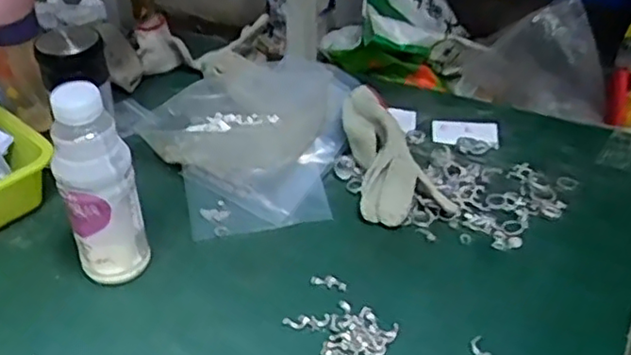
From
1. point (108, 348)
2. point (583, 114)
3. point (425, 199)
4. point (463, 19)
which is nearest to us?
point (108, 348)

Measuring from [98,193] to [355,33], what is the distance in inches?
57.40

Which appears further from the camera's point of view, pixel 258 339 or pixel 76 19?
pixel 76 19

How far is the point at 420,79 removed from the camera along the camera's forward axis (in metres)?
1.804

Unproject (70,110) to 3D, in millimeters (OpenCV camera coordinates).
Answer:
(-199, -54, 505)

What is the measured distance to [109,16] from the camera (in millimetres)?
977

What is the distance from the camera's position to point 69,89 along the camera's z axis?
0.508 metres

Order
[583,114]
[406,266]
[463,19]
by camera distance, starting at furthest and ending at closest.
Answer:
[463,19] > [583,114] > [406,266]

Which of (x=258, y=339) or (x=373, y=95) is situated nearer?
(x=258, y=339)

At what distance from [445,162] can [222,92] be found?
305 millimetres

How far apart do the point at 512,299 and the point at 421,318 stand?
8.8 cm

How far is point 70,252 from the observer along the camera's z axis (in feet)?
2.115

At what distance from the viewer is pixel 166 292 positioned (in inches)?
23.54

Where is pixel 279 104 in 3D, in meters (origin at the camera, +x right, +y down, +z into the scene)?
(-0.045, -0.090, 0.799)

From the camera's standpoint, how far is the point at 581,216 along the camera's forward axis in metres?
0.693

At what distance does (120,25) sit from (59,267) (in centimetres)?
48.3

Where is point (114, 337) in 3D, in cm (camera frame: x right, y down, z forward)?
(-18.0, 14.4, 55.5)

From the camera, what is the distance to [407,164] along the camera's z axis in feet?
2.309

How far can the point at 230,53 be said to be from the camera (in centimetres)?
90.3

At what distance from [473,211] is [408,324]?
0.583 feet

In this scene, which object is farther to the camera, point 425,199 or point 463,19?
point 463,19

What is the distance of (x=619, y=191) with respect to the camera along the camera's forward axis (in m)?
0.738

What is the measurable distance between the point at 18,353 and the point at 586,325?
0.493 meters
